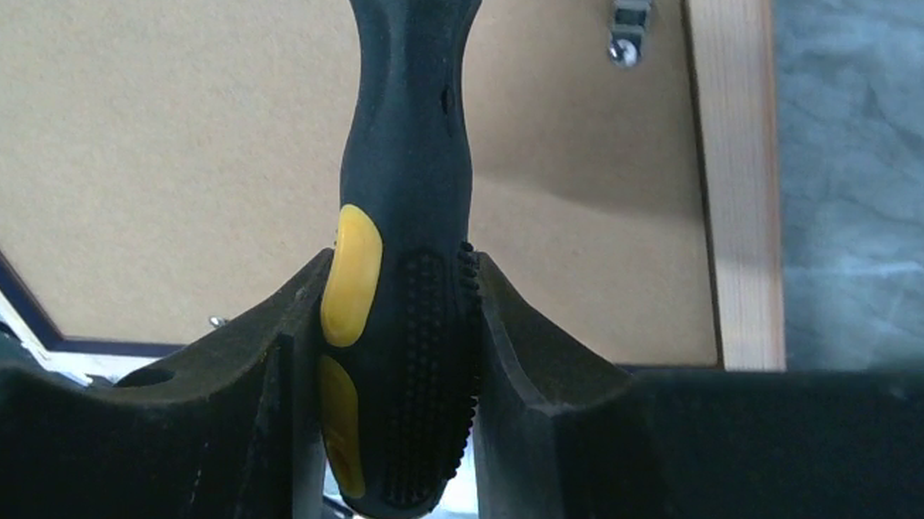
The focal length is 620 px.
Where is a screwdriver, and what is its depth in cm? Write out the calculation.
Position in the image: (398, 361)
Edges: (341, 183), (469, 186)
Apparent span = √((469 − 341)² + (186 − 183)²) = 128 px
Physical span ≈ 2.2 cm
Distance from the camera = focal length × physical span / apparent span = 620 × 2.2 / 128 = 10.7 cm
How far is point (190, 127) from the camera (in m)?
0.202
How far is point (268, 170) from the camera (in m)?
0.201
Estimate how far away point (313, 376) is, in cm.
10.7
